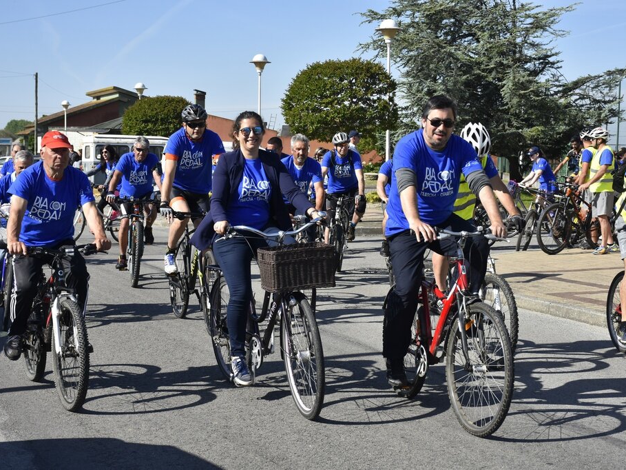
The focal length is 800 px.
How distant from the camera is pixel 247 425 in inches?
189

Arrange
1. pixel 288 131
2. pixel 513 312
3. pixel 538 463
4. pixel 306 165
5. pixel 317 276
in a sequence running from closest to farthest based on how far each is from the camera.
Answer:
1. pixel 538 463
2. pixel 317 276
3. pixel 513 312
4. pixel 306 165
5. pixel 288 131

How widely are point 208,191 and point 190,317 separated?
1.38 meters

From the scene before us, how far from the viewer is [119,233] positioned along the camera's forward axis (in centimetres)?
1106

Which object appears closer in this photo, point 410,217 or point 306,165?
point 410,217

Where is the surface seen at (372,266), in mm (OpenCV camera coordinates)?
(933, 488, 12403)

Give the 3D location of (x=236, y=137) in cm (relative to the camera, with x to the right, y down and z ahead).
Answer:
(-56, -72, 588)

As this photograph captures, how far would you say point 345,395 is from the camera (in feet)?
17.8

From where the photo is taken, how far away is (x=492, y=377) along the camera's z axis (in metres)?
4.47

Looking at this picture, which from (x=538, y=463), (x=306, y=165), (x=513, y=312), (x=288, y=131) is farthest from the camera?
(x=288, y=131)

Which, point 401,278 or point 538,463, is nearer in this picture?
point 538,463

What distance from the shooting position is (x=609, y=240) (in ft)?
43.4

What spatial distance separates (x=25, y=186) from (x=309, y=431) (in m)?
2.62

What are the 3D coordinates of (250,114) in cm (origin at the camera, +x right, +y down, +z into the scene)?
(-45, -87, 575)

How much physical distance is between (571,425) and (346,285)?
19.5 ft

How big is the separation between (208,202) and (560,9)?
32417 millimetres

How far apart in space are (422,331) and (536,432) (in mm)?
969

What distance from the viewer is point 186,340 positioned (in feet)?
23.8

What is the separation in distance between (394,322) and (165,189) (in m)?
3.82

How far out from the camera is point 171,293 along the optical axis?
8.39 metres

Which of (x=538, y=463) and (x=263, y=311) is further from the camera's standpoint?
(x=263, y=311)

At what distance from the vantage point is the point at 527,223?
1484 centimetres

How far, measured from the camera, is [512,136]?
3760cm
